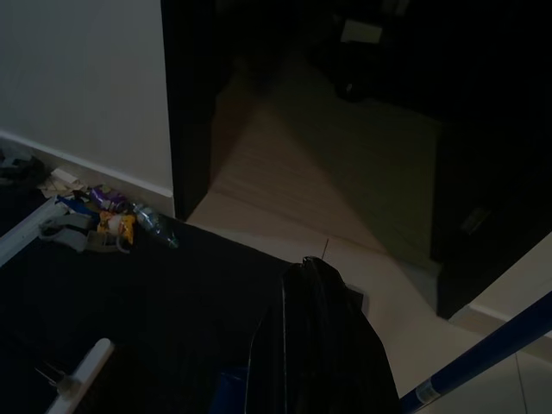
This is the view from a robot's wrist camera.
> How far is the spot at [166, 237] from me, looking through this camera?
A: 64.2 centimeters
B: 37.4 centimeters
A
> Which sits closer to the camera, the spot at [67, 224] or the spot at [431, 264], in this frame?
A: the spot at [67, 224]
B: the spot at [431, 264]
A
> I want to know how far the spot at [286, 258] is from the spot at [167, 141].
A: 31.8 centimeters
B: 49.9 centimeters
A
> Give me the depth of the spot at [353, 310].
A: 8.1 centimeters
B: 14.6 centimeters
A
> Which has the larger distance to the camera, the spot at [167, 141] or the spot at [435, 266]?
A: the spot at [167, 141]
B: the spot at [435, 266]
B
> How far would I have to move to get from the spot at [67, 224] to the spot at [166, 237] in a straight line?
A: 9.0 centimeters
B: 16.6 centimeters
B
